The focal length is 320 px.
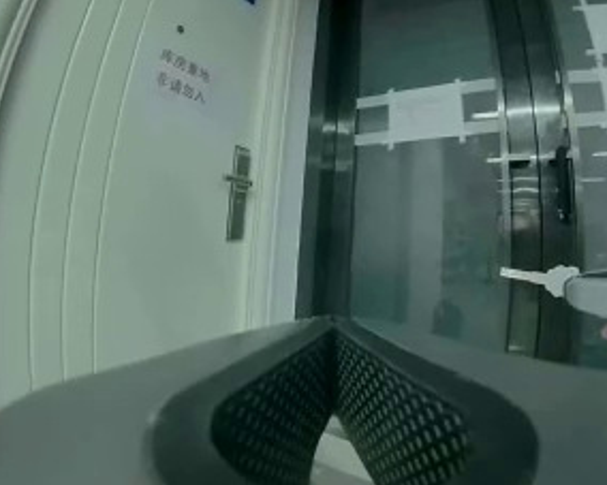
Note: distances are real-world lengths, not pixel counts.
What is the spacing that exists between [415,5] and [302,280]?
1.363m

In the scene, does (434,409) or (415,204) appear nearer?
(434,409)

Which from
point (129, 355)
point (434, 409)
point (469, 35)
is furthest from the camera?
point (469, 35)

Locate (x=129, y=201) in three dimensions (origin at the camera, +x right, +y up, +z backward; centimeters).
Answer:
(-46.4, 9.2, -81.0)

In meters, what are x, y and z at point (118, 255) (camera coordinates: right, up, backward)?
(-0.482, -0.049, -0.808)

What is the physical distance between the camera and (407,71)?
1210 millimetres

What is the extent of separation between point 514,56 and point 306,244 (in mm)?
1138

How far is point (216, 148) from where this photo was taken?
101.6cm

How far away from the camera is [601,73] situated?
0.756 meters

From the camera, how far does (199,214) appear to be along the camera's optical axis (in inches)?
39.40

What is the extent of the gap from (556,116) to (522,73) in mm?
212

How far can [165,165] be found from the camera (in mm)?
878

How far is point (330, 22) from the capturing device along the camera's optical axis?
129.4 cm

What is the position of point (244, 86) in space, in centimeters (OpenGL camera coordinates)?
(-22.3, 55.5, -106.6)

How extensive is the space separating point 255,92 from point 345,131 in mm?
469

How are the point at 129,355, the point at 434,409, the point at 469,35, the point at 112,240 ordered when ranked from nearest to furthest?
the point at 434,409 < the point at 112,240 < the point at 129,355 < the point at 469,35

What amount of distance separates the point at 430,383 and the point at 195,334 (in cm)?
107.0

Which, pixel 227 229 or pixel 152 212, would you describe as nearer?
pixel 152 212

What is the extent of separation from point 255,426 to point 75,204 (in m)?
0.821

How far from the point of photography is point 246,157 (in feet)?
3.687

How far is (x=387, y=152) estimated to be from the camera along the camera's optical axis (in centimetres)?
128.2

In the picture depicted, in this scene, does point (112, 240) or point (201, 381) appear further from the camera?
point (112, 240)

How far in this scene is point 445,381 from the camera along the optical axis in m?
0.074
